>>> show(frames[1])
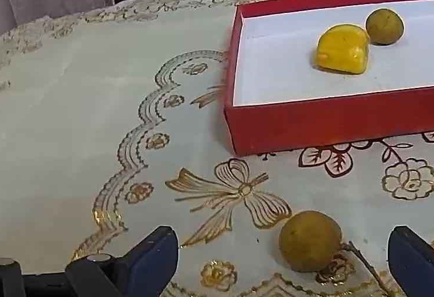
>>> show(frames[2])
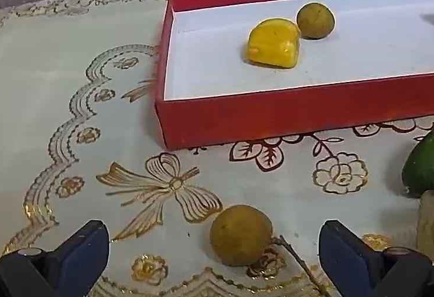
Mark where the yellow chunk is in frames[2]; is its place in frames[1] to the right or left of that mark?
right
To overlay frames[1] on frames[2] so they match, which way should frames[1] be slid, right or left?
left
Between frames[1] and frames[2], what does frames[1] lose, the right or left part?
right
